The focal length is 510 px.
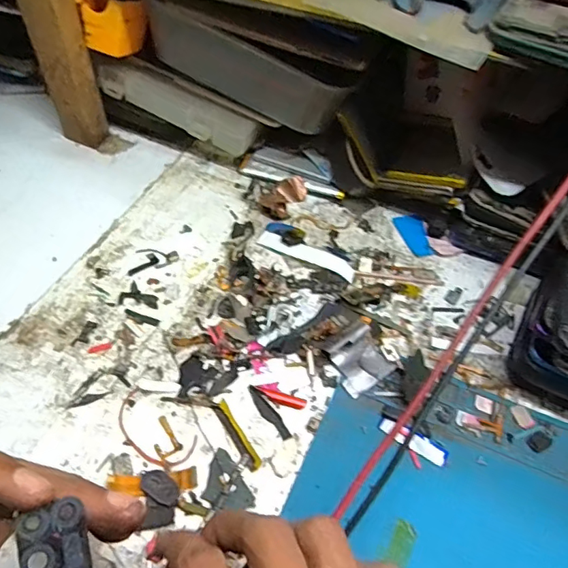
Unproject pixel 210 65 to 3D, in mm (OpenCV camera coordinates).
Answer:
(-55, -162, 375)

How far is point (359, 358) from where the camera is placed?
297 millimetres

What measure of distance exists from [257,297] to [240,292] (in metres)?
0.012

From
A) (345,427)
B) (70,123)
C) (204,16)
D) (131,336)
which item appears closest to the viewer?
(345,427)

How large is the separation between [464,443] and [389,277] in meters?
0.118

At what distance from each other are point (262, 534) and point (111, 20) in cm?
33.9

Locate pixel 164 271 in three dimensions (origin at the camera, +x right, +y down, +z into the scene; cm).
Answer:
(-8.0, -0.8, 33.7)

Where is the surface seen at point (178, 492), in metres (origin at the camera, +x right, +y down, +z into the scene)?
(-0.051, 0.101, 0.245)

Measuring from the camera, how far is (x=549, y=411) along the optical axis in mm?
288

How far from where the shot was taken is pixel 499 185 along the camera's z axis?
0.329 m

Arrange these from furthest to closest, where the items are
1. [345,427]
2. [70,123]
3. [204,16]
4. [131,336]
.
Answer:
[70,123] > [204,16] > [131,336] > [345,427]

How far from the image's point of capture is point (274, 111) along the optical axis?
0.379m

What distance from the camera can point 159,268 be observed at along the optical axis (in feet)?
1.111

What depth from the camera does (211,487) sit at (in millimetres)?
250

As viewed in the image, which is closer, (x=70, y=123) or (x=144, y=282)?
(x=144, y=282)

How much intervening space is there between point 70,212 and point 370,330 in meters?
0.235

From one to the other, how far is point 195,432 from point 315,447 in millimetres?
64

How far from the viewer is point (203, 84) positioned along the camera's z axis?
38.6 cm

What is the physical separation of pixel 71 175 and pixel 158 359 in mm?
191

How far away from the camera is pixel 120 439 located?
264 mm

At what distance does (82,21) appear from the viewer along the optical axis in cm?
35.6

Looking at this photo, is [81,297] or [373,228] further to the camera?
[373,228]

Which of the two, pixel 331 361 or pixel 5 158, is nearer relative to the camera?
pixel 331 361
